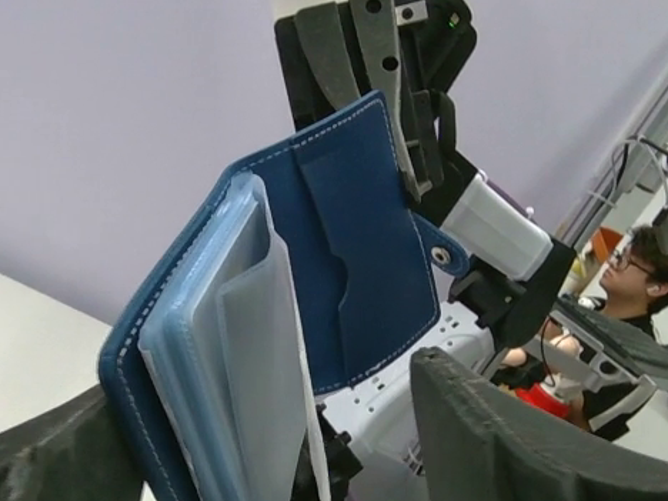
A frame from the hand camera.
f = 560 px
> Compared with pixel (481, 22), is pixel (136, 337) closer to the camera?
yes
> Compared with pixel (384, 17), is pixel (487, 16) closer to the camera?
no
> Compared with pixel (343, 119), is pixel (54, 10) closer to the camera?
no
